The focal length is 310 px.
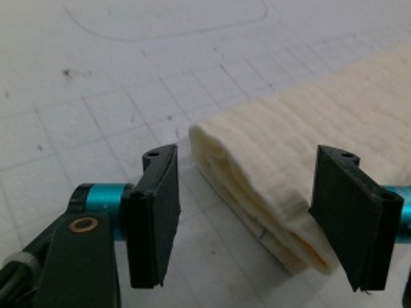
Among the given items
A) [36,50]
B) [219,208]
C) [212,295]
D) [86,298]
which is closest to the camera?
[86,298]

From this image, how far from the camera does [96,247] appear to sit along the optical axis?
61 millimetres

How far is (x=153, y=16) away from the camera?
0.194 meters

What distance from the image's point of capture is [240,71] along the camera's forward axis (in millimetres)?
183

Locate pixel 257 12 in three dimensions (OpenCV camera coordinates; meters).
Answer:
(0.039, -0.106, 0.231)

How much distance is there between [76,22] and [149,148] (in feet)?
0.301

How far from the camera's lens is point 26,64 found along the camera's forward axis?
0.145 meters

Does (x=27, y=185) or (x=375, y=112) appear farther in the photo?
(x=375, y=112)

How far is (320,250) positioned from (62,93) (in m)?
0.123

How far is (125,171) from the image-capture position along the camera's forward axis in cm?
12.6

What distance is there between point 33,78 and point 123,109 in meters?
0.042

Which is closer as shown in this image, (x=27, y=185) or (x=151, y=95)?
(x=27, y=185)

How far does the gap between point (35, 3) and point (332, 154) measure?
0.176m

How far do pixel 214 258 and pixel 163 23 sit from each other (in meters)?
0.145

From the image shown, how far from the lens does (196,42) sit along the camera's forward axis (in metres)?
0.189

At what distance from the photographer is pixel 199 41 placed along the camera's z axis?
0.625 feet

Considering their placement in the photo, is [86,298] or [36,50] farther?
[36,50]

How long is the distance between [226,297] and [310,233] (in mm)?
38

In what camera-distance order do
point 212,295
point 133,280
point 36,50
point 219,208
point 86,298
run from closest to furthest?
point 86,298 < point 133,280 < point 212,295 < point 219,208 < point 36,50

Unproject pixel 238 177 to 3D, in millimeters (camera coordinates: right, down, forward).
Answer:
(11, 8, 104)

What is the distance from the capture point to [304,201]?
0.099 meters

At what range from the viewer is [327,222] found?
89 mm

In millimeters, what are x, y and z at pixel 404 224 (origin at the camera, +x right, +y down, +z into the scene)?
(47, 17, 71)
